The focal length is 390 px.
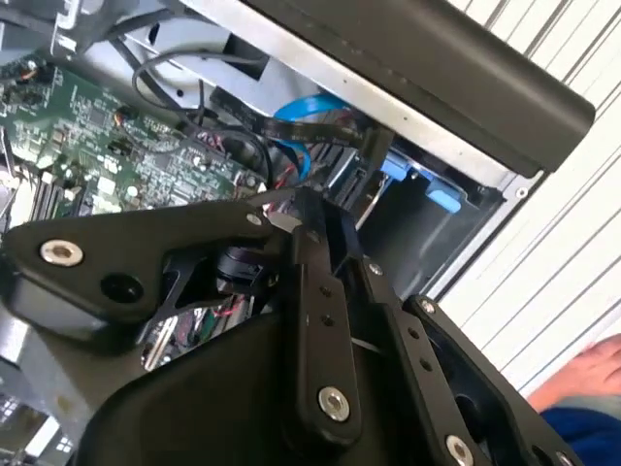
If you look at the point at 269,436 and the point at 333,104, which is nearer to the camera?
the point at 269,436

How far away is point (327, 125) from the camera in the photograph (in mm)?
139

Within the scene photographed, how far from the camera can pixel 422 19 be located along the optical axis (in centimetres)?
13.9

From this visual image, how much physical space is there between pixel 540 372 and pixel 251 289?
444mm

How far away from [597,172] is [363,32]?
11.56 inches

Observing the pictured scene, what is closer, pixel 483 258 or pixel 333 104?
pixel 333 104

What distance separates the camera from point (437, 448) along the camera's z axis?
0.208 ft

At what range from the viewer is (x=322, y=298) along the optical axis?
0.298 ft

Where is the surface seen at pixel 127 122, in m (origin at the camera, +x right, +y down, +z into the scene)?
(-0.145, -0.087, 0.305)

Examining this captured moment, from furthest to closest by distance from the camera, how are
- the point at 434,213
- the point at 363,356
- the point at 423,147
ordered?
the point at 434,213
the point at 423,147
the point at 363,356

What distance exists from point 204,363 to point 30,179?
0.348 m

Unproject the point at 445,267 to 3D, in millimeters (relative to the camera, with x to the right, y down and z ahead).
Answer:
(68, 18, 191)

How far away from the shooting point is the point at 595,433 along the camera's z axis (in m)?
0.672

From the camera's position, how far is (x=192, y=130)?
12.04 inches

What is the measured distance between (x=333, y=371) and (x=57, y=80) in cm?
33.1

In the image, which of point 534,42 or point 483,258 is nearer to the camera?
point 534,42

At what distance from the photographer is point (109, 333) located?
0.218 feet

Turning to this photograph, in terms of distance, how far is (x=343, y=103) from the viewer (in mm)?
158

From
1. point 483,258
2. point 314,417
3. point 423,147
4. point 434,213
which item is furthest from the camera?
point 483,258

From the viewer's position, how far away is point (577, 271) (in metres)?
0.367

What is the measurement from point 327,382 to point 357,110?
11.9cm

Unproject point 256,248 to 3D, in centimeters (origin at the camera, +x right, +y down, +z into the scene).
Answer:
(-1.4, 0.5, 10.6)

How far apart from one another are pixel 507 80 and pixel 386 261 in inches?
5.47
